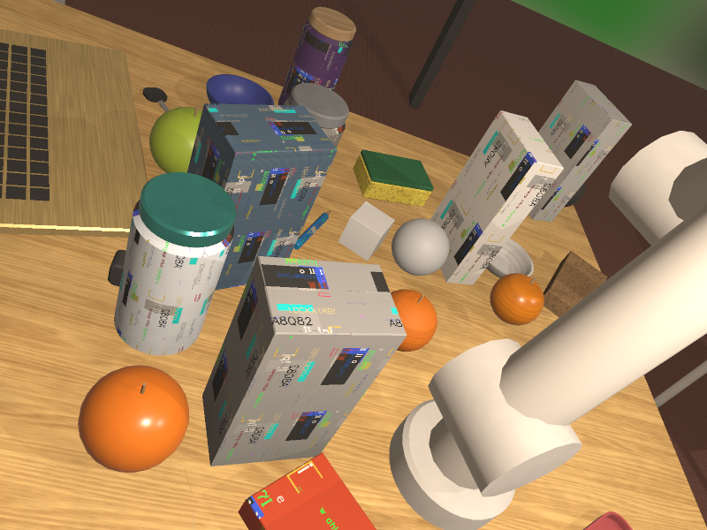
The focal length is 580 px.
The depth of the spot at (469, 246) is 670 mm.
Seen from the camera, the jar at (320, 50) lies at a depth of 749 mm.
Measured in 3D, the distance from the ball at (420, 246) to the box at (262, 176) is 233 mm.
